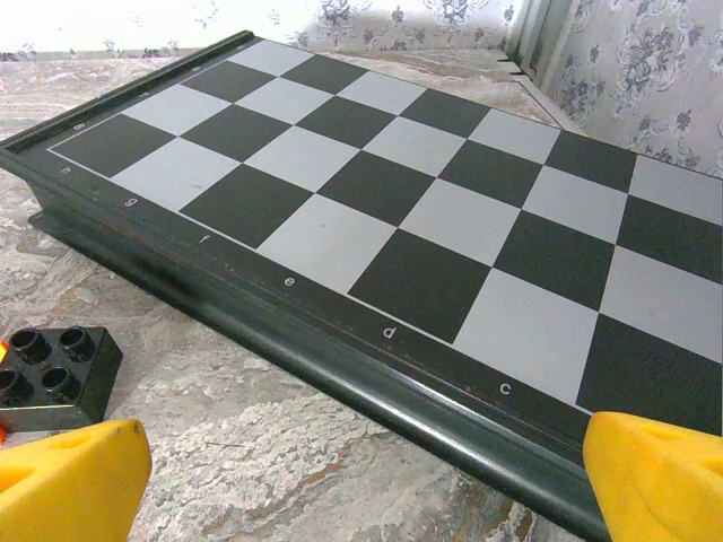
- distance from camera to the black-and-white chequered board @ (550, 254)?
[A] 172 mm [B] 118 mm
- A
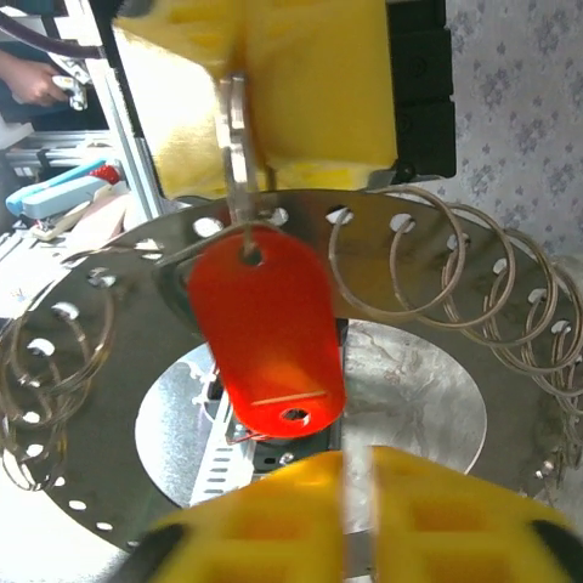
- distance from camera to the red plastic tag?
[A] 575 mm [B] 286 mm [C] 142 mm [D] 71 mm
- D
